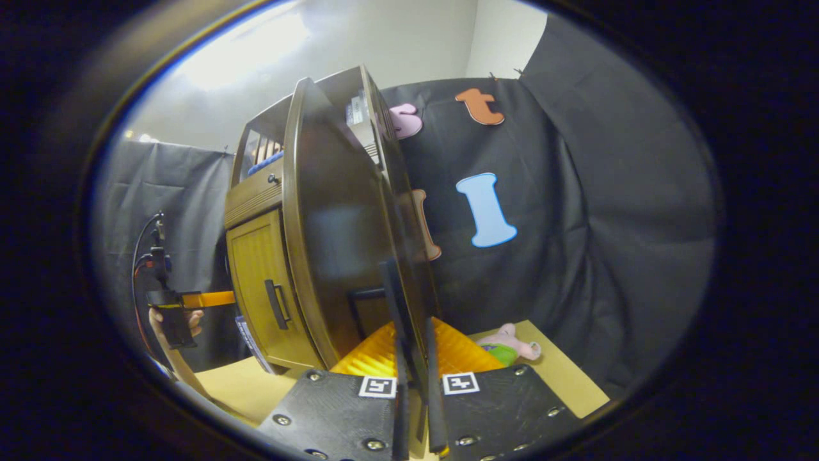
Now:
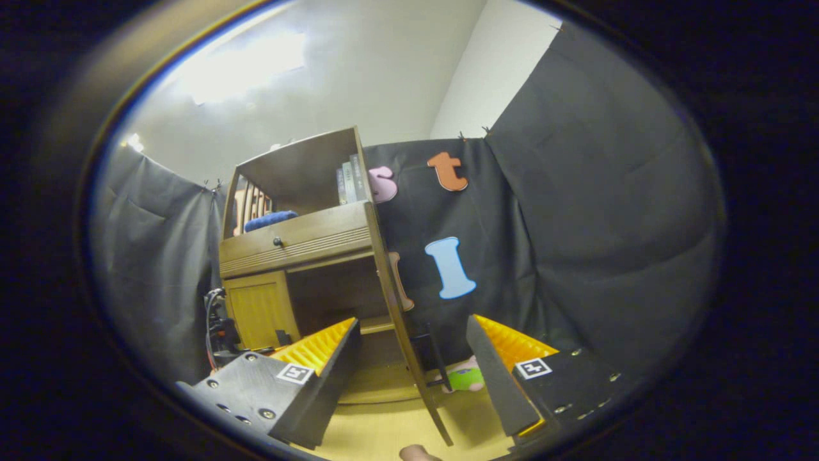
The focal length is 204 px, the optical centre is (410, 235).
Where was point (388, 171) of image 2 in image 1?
[411, 108]
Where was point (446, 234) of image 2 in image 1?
[481, 169]
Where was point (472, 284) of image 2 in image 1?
[512, 230]
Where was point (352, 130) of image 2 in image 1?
[358, 68]
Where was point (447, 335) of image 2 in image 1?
[478, 294]
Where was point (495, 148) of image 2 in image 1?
[532, 88]
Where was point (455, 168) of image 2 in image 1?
[488, 103]
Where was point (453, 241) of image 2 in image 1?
[489, 177]
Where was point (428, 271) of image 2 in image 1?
[459, 212]
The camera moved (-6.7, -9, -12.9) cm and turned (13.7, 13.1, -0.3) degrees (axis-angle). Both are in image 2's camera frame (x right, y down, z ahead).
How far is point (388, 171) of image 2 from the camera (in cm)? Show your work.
In image 1: (411, 108)
Lens distortion: too large to triangulate
Estimated depth ~ 105.2 cm
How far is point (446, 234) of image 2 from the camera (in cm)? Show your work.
In image 1: (481, 169)
Lens distortion: too large to triangulate
Estimated depth ~ 94.3 cm
